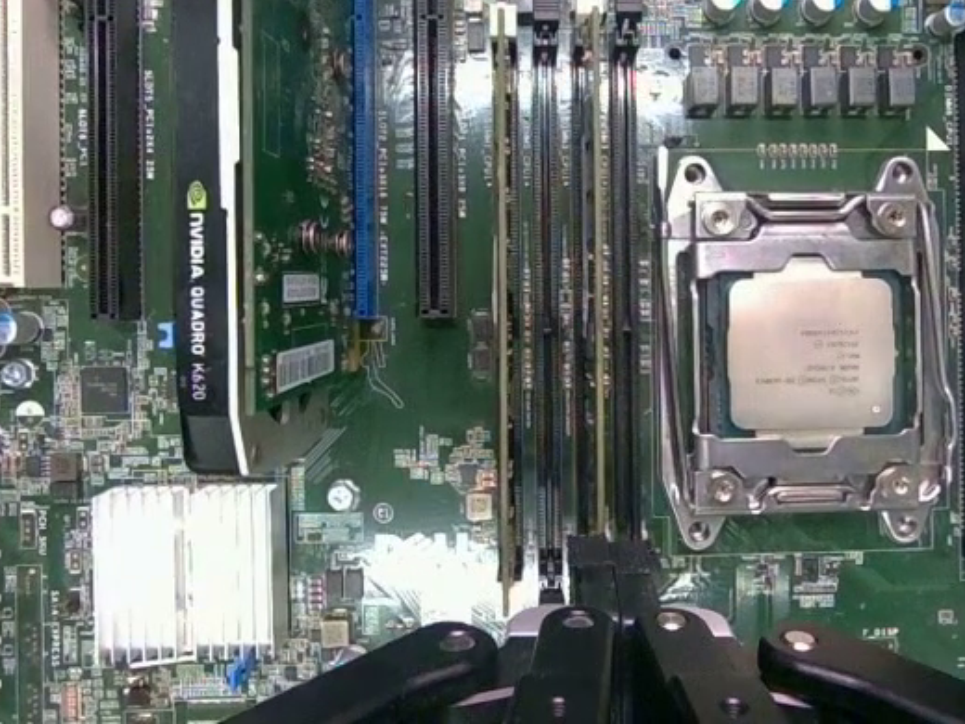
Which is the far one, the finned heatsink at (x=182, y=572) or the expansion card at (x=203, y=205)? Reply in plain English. Probably the finned heatsink.
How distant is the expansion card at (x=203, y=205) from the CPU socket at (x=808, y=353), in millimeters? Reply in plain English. approx 142 mm
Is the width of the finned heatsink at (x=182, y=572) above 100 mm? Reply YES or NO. NO
